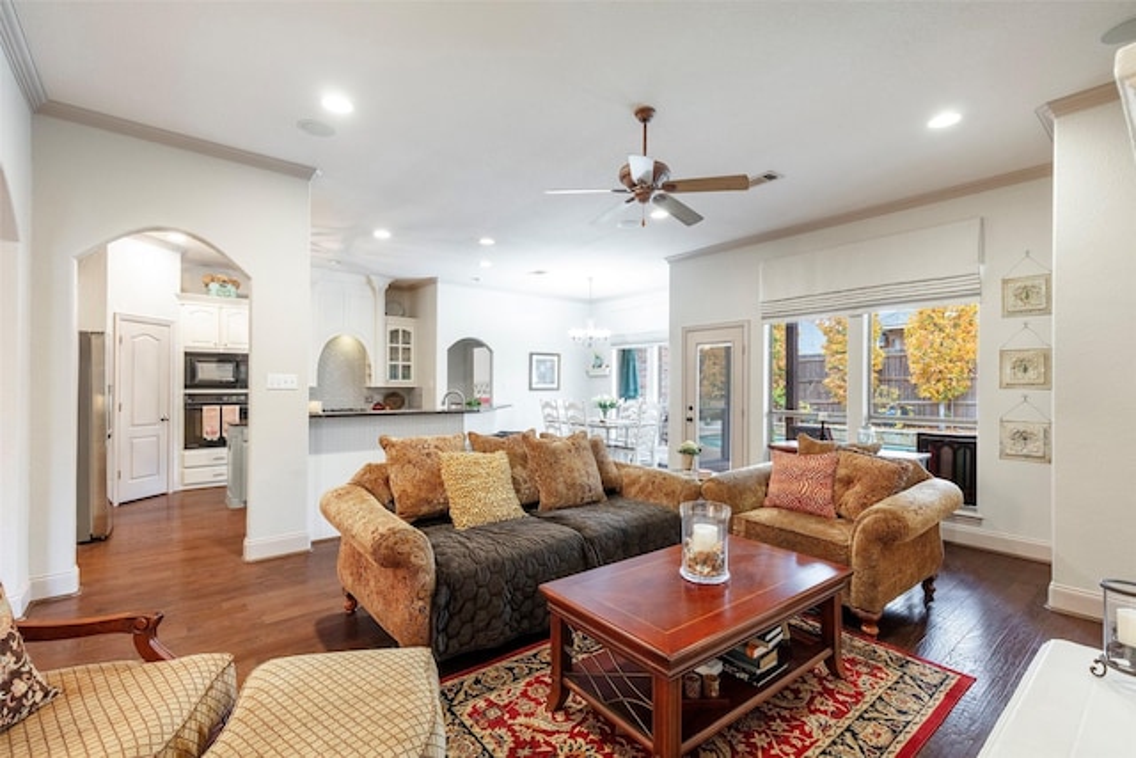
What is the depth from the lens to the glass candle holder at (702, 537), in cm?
212.3
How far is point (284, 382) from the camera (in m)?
3.81
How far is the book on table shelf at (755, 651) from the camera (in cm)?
198.4
